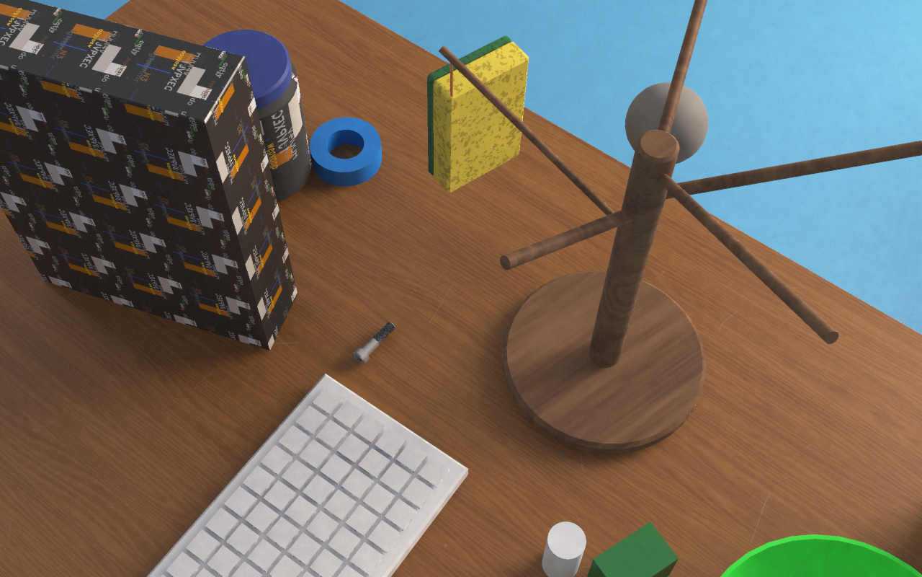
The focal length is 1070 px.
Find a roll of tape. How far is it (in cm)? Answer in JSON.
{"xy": [350, 166], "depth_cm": 89.2}
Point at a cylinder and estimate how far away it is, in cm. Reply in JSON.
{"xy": [563, 549], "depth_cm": 69.1}
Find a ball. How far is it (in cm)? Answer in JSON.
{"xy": [683, 122], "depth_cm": 76.9}
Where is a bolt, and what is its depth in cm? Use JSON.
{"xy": [373, 343], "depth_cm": 81.3}
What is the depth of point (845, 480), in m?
0.769
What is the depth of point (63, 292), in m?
0.846
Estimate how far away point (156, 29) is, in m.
1.000
